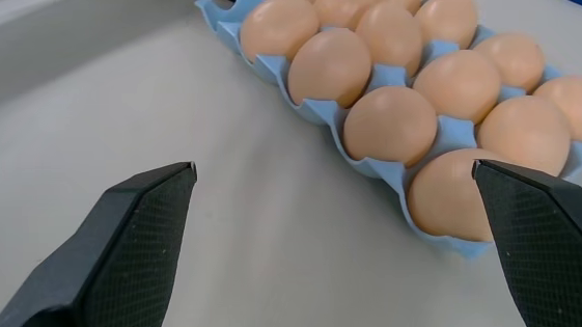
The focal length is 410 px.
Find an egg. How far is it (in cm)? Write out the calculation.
Position in the image: (391, 123)
Edges: (345, 118), (436, 130)
Size in pixels = √((436 - 345)² + (130 - 118)²) = 92 px
Physical size ≈ 4.3 cm
Depth = focal length × physical size / size in pixels = 410 × 4.3 / 92 = 19.2 cm
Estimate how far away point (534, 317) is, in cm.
7.6
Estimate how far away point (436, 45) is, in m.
0.244
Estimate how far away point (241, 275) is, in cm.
17.5
